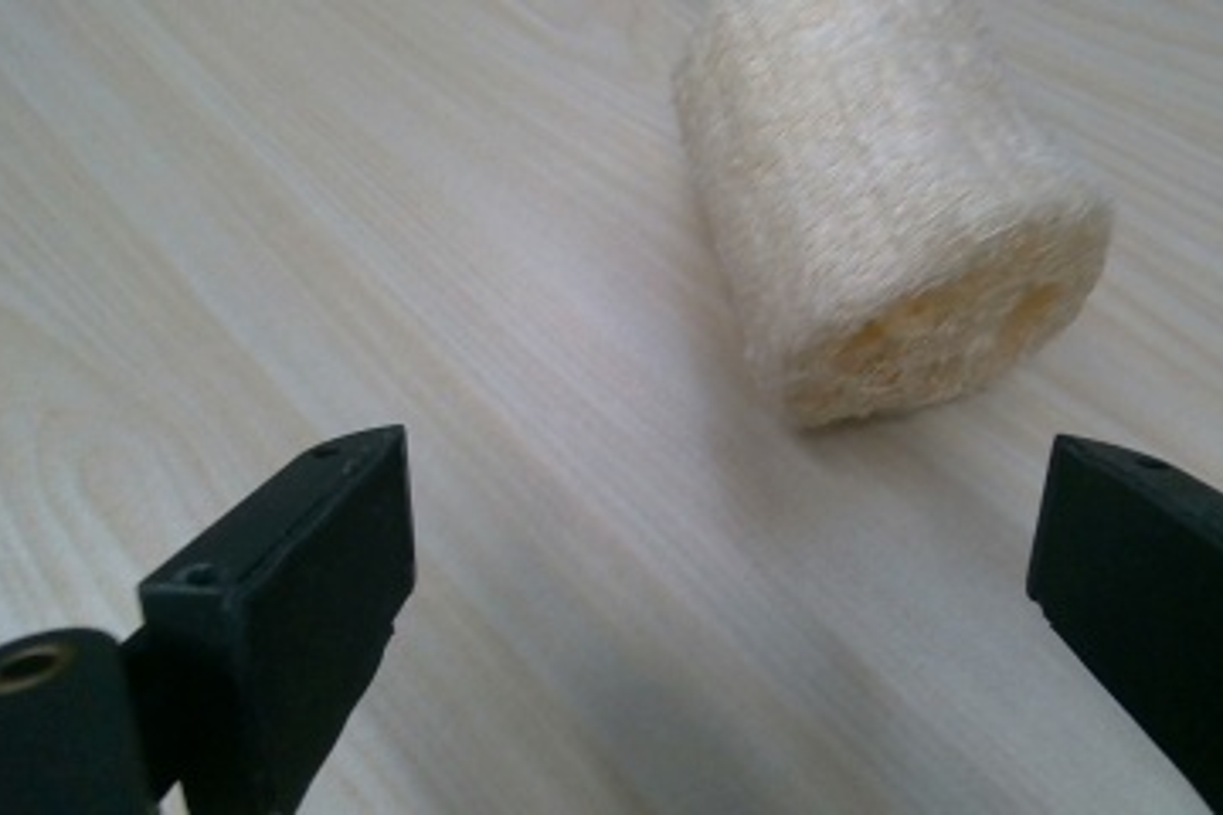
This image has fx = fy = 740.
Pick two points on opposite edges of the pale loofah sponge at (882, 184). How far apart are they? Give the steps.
Real size ≈ 5.5 cm
Endpoints: (715, 234), (1047, 135)
Size in pixels = √((1047 - 715)² + (234 - 135)²) = 346 px
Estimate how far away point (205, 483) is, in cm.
14.5
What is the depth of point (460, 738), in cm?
12.4
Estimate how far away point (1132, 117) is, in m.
0.20
